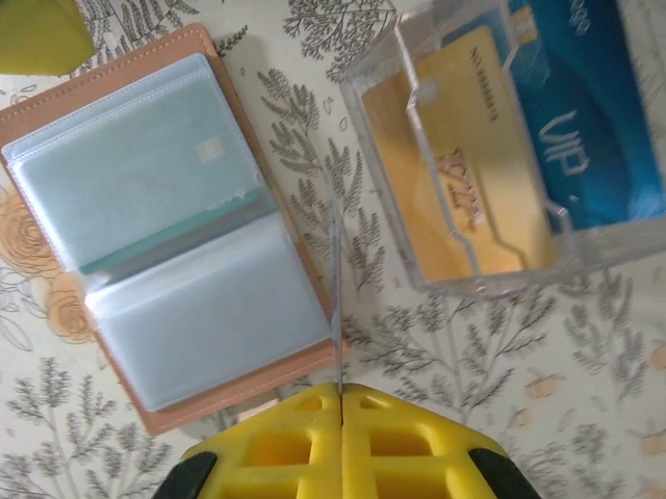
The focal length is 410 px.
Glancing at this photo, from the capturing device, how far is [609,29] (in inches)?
4.88

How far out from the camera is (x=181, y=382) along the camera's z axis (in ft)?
0.61

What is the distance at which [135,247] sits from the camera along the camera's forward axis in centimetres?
17.4

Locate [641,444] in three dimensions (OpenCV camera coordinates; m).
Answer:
(0.157, 0.101, 0.207)

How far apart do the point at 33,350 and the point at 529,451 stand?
0.821 feet

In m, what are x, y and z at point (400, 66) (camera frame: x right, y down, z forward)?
(0.025, -0.071, 0.156)

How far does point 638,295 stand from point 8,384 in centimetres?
30.8

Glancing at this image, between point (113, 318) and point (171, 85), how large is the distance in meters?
0.10

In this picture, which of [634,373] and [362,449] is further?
[634,373]

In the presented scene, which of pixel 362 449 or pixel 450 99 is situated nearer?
pixel 362 449

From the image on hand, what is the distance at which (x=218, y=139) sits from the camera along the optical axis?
168 millimetres

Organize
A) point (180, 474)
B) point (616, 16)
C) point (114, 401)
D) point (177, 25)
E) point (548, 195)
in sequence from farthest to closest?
point (114, 401) > point (177, 25) > point (548, 195) > point (616, 16) > point (180, 474)

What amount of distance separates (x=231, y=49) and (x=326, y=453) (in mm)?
168

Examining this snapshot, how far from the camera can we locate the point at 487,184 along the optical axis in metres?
0.15

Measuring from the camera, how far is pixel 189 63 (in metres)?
0.17

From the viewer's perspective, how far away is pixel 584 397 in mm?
202

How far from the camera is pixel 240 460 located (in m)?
0.06
